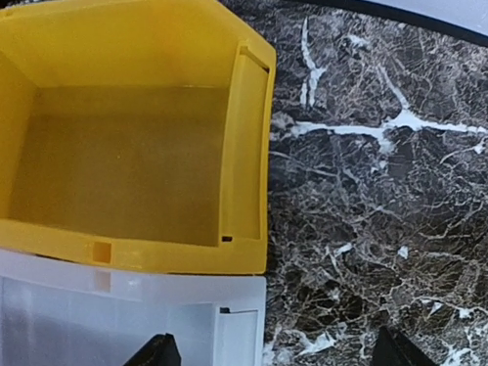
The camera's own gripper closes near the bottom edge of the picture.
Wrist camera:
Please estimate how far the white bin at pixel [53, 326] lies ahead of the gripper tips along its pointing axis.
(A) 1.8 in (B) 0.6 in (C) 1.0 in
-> A
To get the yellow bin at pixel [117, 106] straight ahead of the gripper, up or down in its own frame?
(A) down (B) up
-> B
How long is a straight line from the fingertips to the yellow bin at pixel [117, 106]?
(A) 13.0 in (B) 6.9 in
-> B
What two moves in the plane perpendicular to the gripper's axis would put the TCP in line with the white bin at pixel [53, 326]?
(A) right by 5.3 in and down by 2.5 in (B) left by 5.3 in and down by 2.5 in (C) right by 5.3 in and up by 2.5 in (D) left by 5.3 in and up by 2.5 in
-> B
